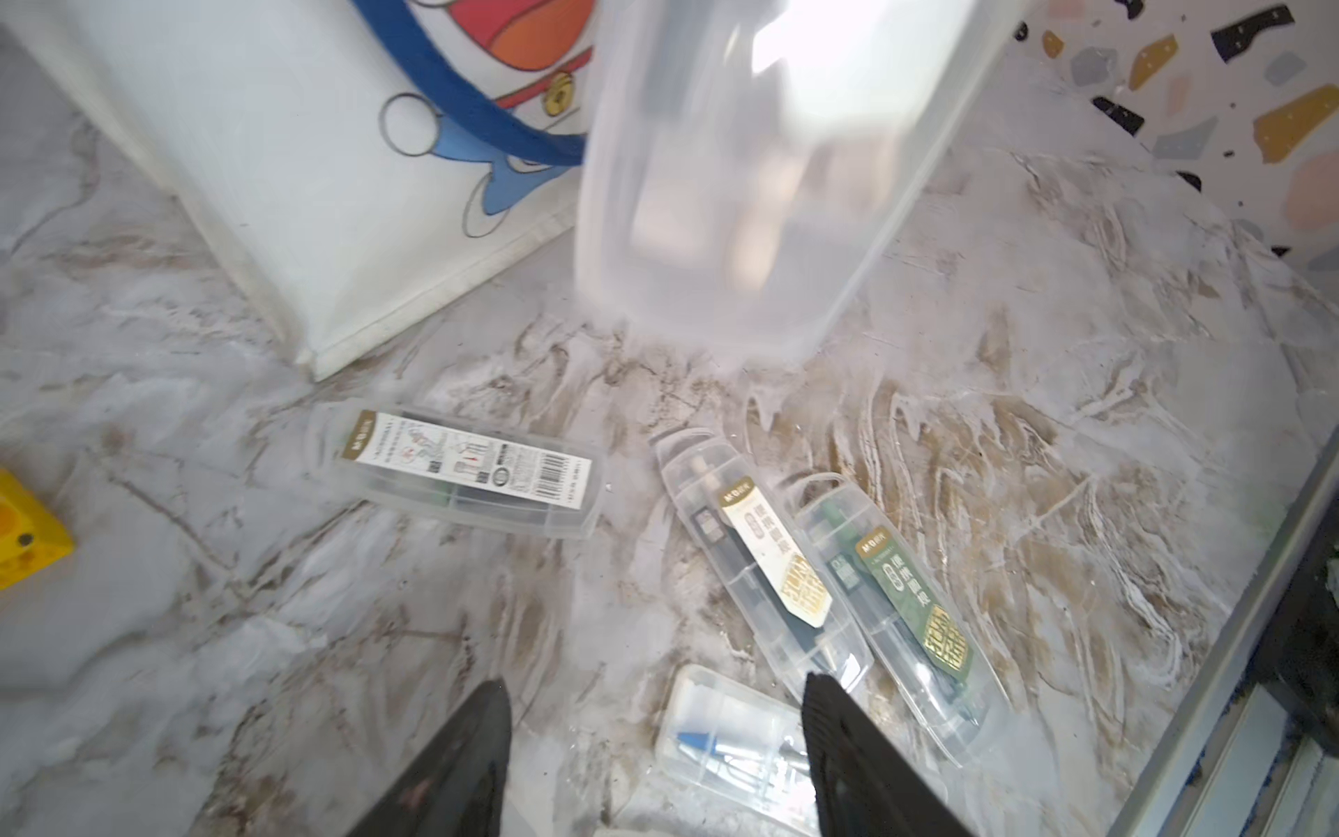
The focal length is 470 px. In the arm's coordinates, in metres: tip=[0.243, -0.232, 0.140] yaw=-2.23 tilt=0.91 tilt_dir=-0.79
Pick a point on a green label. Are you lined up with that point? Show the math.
Green label: at (941, 637)
Where the gripper would land if lowered vertically: (614, 683)
Error right in the image ~ 0.153 m
Error up in the image ~ 0.018 m
Image right, in the arm's axes = (cos(yaw), sin(yaw)) = (cos(-2.23), sin(-2.23)) = (-0.612, -0.790)
Image up, in the arm's axes = (-sin(yaw), cos(yaw)) = (0.790, -0.612)
Move = error right * image right + error up * image up = 0.153 * (-0.612, -0.790) + 0.018 * (0.790, -0.612) = (-0.079, -0.132) m
Goal = tip + move = (0.243, -0.232) + (-0.079, -0.132) = (0.164, -0.364) m
Length of the move = sqrt((-0.079)**2 + (-0.132)**2) = 0.154 m
Lined up (within 0.02 m)? 0.154 >= 0.02, so no
